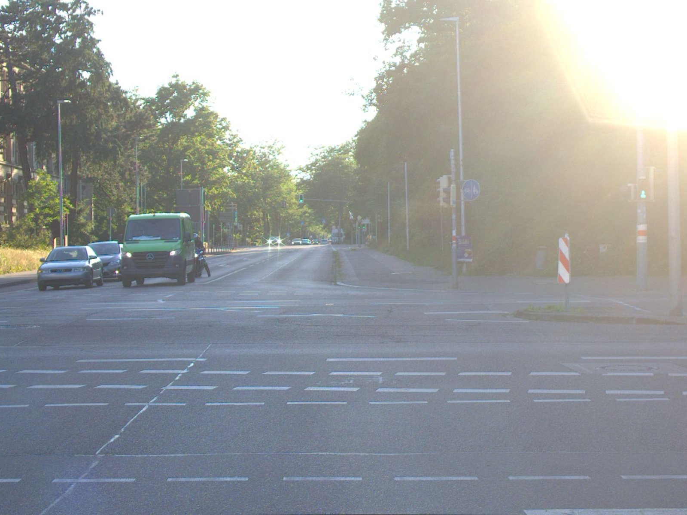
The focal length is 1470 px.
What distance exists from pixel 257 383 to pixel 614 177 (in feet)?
104

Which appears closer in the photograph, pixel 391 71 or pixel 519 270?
pixel 519 270

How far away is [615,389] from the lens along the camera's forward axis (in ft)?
46.3

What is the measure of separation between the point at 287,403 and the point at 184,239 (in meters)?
33.8

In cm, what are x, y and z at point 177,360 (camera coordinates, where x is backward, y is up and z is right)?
(-1760, -123, -198)

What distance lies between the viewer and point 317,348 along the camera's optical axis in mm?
19441

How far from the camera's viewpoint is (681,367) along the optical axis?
53.1 feet

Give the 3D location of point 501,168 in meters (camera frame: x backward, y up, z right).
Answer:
(-48.71, 2.94, 5.23)

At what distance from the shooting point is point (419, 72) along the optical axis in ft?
187

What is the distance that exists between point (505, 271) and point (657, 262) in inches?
228

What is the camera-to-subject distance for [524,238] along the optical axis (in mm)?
47509

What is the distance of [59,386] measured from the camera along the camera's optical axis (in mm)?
14873

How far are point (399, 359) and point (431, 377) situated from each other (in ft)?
7.04

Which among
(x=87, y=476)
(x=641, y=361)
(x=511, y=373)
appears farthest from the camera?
(x=641, y=361)

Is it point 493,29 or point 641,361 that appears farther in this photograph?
point 493,29

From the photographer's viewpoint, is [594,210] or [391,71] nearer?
[594,210]

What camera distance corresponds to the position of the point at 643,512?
26.5 ft

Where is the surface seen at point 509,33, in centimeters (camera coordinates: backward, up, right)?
(-4720, 715, 535)

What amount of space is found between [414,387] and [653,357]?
4.29 metres

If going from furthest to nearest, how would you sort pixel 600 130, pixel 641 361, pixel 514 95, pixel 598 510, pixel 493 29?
1. pixel 514 95
2. pixel 493 29
3. pixel 600 130
4. pixel 641 361
5. pixel 598 510

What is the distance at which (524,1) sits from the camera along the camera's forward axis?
5140cm

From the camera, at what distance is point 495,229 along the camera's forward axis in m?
50.1

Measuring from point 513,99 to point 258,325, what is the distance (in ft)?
107
